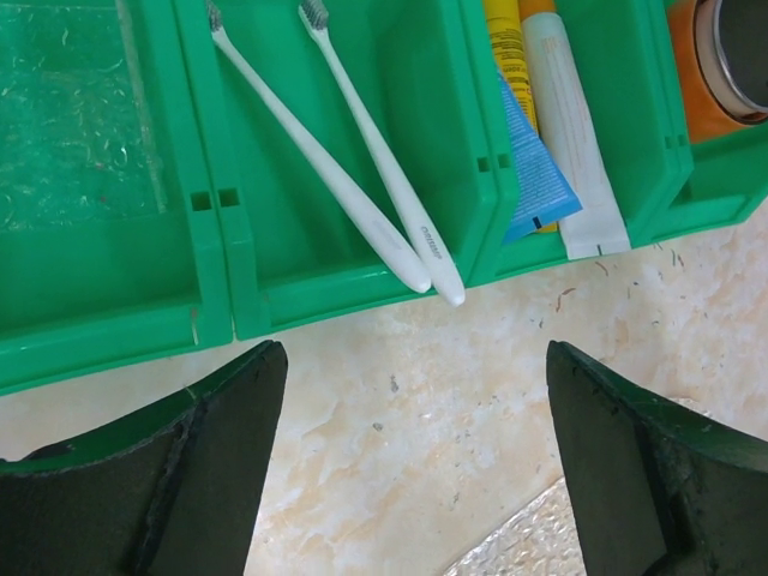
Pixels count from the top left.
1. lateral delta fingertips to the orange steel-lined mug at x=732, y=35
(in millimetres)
right by 178 mm
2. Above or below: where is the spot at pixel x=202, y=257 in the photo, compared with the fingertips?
above
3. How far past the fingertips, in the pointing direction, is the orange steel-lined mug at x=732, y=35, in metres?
0.212 m
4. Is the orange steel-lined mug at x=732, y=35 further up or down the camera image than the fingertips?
up
